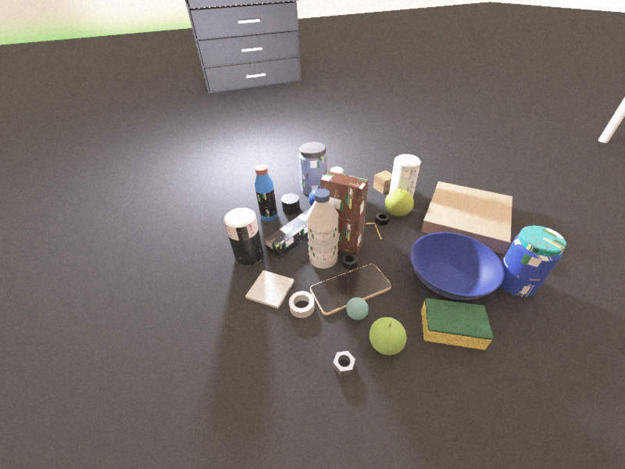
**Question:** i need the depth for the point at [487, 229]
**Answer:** 69.1 centimeters.

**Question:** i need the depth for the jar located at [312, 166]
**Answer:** 81.4 centimeters.

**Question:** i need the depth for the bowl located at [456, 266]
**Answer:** 65.4 centimeters.

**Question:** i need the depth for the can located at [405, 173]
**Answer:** 77.4 centimeters.

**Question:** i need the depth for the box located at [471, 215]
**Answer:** 73.2 centimeters.

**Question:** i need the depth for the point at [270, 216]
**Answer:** 79.6 centimeters.

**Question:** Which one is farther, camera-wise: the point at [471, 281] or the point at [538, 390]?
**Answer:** The point at [471, 281], by depth.

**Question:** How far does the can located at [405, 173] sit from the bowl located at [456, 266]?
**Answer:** Close to 26.8 centimeters.

